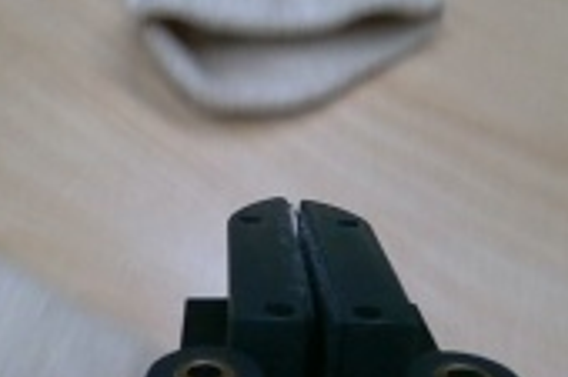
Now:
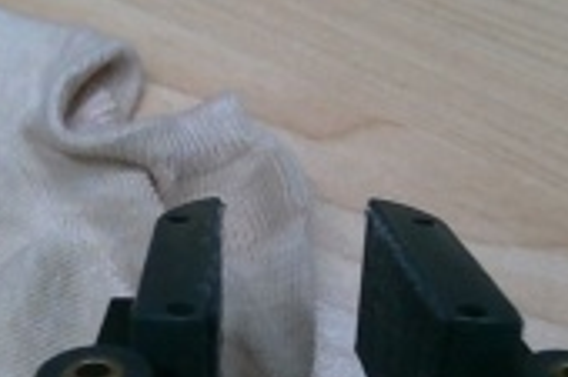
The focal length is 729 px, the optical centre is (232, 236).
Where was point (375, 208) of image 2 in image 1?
on the gripper
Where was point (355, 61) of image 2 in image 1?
out of view
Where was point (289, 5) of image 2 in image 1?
[524, 61]
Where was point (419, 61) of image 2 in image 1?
out of view
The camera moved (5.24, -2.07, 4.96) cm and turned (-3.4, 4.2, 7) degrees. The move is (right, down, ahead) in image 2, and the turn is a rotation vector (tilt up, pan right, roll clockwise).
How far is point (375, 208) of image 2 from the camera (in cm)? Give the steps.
Match in image 1: it moves with the camera, so can't triangulate
Depth ~ 9.7 cm
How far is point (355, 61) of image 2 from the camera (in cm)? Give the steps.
Match in image 1: out of view, so can't triangulate
Depth ~ 16.5 cm
